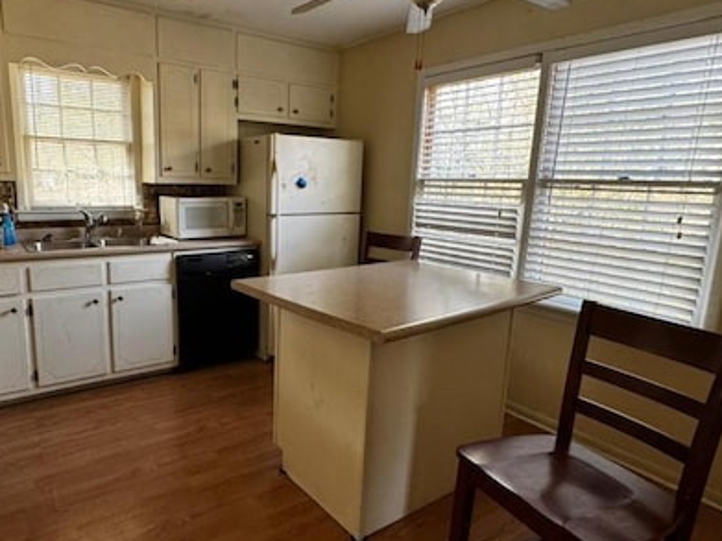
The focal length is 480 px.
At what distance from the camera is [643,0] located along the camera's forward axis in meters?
2.47

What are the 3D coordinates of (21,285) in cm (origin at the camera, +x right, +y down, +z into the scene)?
(-196, 9, 250)

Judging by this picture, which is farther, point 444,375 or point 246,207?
point 246,207

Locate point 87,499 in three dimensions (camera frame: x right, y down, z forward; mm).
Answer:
(-1178, 984, 1906)

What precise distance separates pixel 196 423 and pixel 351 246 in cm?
190

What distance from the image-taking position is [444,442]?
2.11m

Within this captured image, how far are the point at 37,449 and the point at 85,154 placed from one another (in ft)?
6.45

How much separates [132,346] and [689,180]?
124 inches

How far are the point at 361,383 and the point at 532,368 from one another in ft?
5.20

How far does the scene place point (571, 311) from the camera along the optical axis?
281 centimetres

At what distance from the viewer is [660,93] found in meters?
2.46

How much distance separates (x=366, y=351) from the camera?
1726 millimetres

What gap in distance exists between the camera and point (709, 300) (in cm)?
238

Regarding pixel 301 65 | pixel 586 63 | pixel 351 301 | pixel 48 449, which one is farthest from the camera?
pixel 301 65

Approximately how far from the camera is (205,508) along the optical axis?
1.94m

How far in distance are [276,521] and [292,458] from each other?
29cm

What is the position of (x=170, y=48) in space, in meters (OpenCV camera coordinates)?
(-1.34, -1.55, 3.18)

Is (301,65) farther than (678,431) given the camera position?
Yes

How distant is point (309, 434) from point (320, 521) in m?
0.34

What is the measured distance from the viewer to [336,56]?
4090 mm

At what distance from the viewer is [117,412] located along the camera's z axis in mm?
2627

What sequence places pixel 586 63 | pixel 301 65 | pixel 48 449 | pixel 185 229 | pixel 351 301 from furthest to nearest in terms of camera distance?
pixel 301 65 → pixel 185 229 → pixel 586 63 → pixel 48 449 → pixel 351 301

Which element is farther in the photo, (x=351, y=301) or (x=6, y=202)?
(x=6, y=202)
